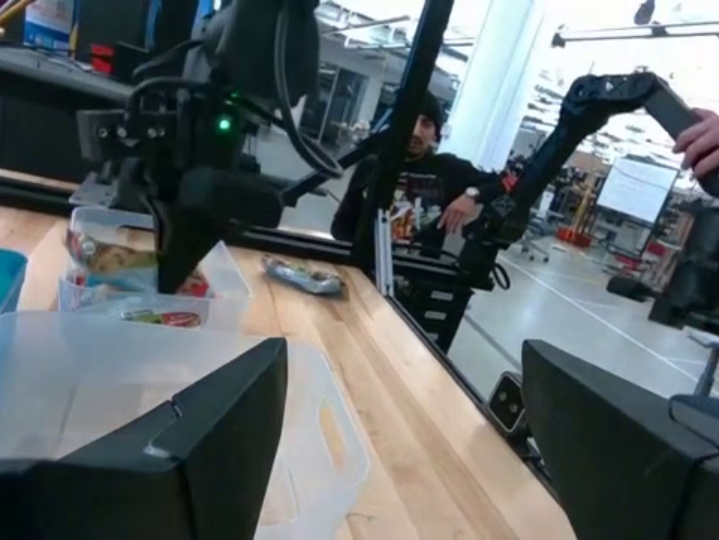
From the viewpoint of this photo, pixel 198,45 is 32.4 cm away.
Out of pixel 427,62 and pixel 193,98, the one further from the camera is pixel 427,62.
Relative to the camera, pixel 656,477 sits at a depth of 6.4 cm.
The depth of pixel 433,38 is 73.5 cm.
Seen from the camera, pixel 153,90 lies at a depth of 31.9 cm.
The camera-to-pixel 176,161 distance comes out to 32.7 cm.
